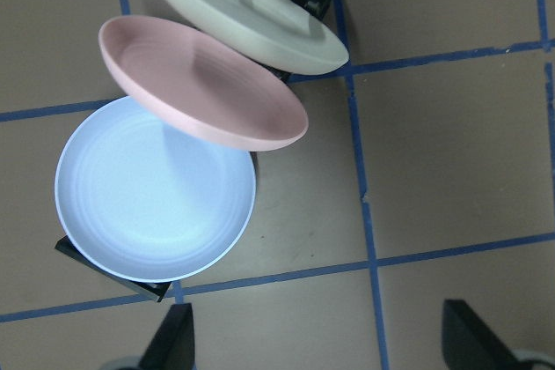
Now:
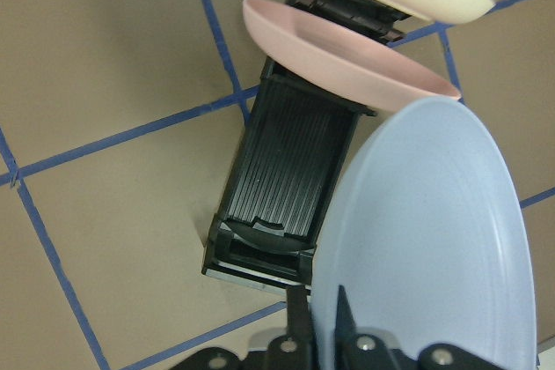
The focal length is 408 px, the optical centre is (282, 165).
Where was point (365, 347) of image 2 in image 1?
on the gripper
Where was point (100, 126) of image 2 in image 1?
[13, 100]
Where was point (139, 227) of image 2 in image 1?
[29, 196]
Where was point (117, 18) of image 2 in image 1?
[45, 8]
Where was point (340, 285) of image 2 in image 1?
on the gripper
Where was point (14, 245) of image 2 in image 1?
out of view
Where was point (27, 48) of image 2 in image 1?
out of view
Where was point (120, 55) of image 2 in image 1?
[41, 41]
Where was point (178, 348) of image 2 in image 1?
[44, 311]
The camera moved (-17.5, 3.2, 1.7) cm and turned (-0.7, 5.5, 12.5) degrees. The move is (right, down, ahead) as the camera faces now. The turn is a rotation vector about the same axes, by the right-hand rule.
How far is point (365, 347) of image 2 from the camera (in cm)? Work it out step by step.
Same point in image 1: it moves with the camera, so can't triangulate
Estimated depth ≈ 11.1 cm
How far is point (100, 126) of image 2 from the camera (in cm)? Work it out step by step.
Same point in image 1: (13, 100)
Lens distortion: small
Without the rotation = (13, 100) rotated by (0.7, -5.5, -12.5) degrees = (-56, 159)
Shift in x = -56 − 100 = -156 px
Pixels from centre = -56 − 282 = -338 px
Depth = (focal length × move right − pixels from centre × move ahead) ÷ shift = (408 × (-17.5) − (-338) × 1.7) ÷ (-156) = (-7140 − (-574.6)) ÷ (-156) = -6565.4 ÷ (-156) = 42.1 cm
